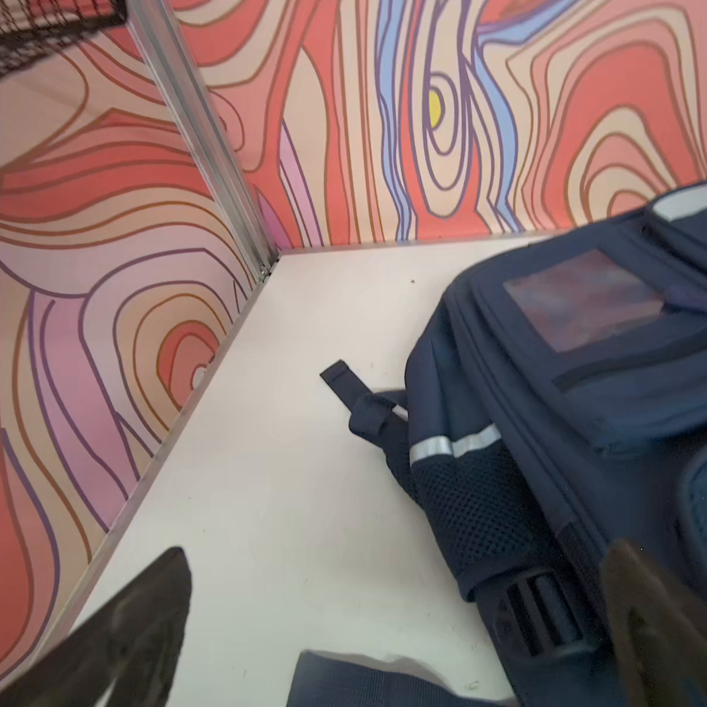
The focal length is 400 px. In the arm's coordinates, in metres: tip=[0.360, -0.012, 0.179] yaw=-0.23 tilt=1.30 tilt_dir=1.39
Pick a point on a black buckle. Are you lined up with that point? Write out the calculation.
Black buckle: pixel (536, 613)
Where the gripper would land if lowered vertically: (436, 694)
Error right in the image ≈ 0.049 m
Error up in the image ≈ 0.017 m
Image right, in the arm's axes = (cos(yaw), sin(yaw)) = (cos(-0.23), sin(-0.23)) = (0.974, -0.228)
Image up, in the arm's axes = (-sin(yaw), cos(yaw)) = (0.228, 0.974)
Move = error right × image right + error up × image up = 0.049 × (0.974, -0.228) + 0.017 × (0.228, 0.974) = (0.052, 0.005) m
New position = tip + move = (0.360, -0.012) + (0.052, 0.005) = (0.412, -0.007) m
Distance to move = √(0.052² + 0.005²) = 0.052 m
Lined up (within 0.02 m)? 0.052 ≥ 0.02, so no
